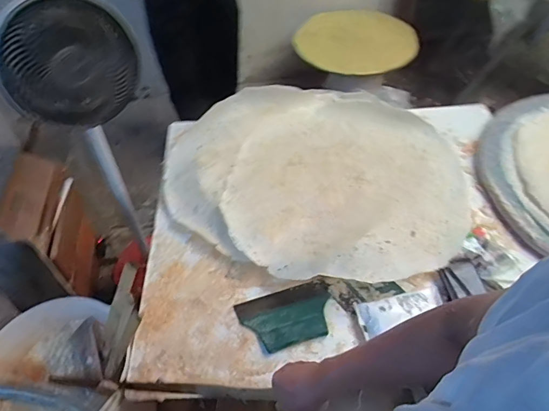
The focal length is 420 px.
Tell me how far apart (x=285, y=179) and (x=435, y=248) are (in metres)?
0.39

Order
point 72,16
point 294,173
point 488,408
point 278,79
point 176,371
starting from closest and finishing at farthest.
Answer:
point 488,408
point 176,371
point 72,16
point 294,173
point 278,79

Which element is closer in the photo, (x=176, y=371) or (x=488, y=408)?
(x=488, y=408)

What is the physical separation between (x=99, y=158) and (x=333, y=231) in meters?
0.74

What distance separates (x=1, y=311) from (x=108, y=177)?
1.569 feet

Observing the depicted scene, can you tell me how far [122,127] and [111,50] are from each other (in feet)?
4.20

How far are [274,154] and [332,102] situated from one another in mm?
259

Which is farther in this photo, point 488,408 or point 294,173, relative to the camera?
point 294,173

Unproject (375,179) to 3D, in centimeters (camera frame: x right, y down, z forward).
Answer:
(25.4, -6.6, 105.9)

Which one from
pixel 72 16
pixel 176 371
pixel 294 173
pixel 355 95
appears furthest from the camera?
pixel 355 95

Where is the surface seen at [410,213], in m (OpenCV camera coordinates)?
(0.303, 0.019, 0.942)

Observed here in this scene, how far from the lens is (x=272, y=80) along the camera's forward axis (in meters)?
2.29

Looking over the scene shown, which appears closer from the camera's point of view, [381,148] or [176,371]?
[176,371]

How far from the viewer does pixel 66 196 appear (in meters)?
1.39

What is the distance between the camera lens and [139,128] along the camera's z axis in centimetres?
214.9

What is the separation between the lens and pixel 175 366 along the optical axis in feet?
2.55

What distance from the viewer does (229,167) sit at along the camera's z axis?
1086 millimetres

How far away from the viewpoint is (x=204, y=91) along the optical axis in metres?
1.93

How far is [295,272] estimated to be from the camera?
0.86 m

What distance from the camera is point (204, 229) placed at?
954 mm

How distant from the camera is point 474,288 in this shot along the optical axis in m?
0.86

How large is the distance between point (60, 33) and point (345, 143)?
70.4cm

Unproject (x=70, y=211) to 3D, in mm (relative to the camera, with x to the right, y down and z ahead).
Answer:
(-689, 21, 1429)
